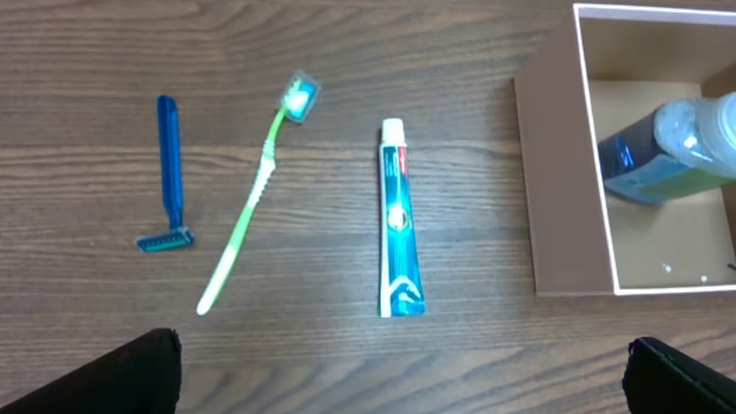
Input: In this wrist-cam shot, is the green toothbrush on the left or the right side of the fingers? Tell me briefly.
Output: Left, as far as I can tell.
Input: Need the left-right offset of the blue razor wrt the fingertips. Give it in inches. Tell me briefly.
Output: 6.2 inches left, more or less.
Input: how far r the fingers from the toothpaste tube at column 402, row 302
Give it in inches. Tell me briefly.
Output: About 9.1 inches from the toothpaste tube.
